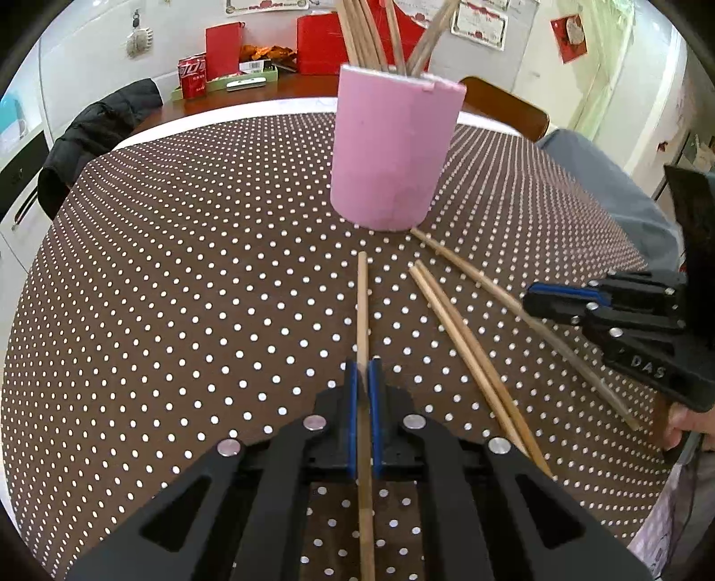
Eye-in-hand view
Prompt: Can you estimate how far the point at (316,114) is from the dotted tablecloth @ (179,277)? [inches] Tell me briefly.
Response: Around 12.7 inches.

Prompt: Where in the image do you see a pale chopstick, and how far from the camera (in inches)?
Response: (362,304), 5.9 inches

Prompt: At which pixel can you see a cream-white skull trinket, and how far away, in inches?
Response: I can't find the cream-white skull trinket in this picture.

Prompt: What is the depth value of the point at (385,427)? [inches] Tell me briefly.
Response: Depth: 3.2 inches.

